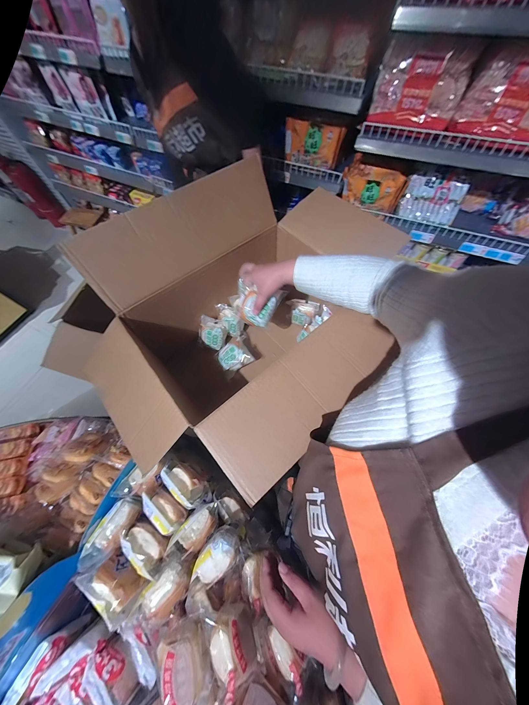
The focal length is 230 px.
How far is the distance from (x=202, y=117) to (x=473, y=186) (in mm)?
1109

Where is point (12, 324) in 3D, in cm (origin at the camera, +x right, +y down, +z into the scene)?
(-187.4, -21.1, 171.3)

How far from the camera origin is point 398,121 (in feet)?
2.731

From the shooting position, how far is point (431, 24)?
64.6 cm

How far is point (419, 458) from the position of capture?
19.8 cm

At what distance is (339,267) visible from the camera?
42.9 cm

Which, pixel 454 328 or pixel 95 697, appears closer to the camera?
pixel 454 328

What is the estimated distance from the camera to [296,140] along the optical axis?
3.275 feet

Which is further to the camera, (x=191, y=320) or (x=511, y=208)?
(x=511, y=208)

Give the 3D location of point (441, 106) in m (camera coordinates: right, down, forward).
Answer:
(0.608, -0.845, 0.791)

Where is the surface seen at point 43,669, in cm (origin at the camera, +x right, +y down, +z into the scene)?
(-39.5, 56.6, 41.0)

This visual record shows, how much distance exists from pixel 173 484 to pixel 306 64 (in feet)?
4.441

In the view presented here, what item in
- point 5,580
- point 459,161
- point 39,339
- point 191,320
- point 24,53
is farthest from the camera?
point 39,339

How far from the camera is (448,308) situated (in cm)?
21.4

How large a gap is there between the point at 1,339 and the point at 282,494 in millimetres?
2344

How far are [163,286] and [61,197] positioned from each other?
7.574 feet

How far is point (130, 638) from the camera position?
0.419 metres

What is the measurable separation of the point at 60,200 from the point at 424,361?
289.1 centimetres

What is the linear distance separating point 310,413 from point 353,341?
182 millimetres

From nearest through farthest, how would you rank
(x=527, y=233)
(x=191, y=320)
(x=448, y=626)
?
(x=448, y=626)
(x=191, y=320)
(x=527, y=233)

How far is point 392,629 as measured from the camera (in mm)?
192

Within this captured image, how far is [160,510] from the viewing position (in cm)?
48.5
